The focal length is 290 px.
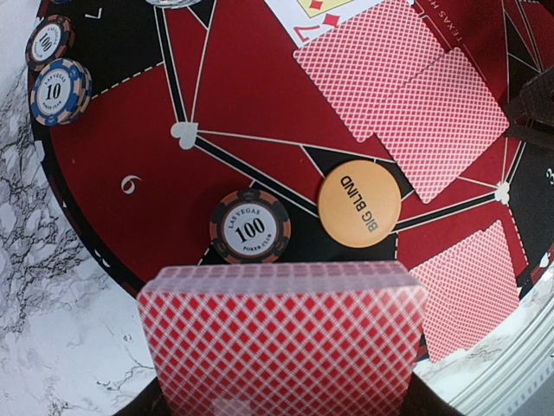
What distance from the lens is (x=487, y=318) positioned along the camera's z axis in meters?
0.179

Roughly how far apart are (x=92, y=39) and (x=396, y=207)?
0.214 meters

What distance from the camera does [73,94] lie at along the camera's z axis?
0.409ft

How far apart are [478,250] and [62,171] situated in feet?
0.914

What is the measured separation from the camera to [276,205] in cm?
14.1

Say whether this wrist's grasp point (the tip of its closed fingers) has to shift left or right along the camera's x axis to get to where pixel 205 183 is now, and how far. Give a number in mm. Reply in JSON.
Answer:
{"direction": "left", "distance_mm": 42}

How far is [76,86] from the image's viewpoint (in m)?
0.124

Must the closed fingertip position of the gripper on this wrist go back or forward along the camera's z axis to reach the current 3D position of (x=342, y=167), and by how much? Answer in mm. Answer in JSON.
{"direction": "forward", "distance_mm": 60}

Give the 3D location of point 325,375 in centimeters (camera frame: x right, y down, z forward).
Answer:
(1.0, 3.6, 5.8)

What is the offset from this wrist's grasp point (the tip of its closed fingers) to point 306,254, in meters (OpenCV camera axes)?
(0.013, -0.030, 0.070)

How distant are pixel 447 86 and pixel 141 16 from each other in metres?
0.193

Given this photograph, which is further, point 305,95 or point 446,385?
point 446,385

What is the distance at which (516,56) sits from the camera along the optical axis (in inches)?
5.87

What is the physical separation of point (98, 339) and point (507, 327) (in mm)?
325

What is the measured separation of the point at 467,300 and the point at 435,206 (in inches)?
3.04

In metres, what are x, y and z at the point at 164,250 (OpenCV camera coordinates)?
(-0.068, 0.021, 0.159)

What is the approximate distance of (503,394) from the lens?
0.671ft

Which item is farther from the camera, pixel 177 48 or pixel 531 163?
pixel 531 163

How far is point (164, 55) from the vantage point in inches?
5.54

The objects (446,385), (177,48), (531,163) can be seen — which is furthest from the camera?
(446,385)

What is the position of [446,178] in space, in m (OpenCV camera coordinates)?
(0.101, -0.022, 0.160)

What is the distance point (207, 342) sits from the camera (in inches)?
2.25

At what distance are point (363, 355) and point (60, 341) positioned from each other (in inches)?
9.11

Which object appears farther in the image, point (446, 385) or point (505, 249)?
point (446, 385)

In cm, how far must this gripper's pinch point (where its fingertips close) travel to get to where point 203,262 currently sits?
8.6

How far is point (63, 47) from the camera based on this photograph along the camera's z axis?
0.125 metres

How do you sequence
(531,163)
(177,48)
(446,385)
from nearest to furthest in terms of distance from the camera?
1. (177,48)
2. (531,163)
3. (446,385)
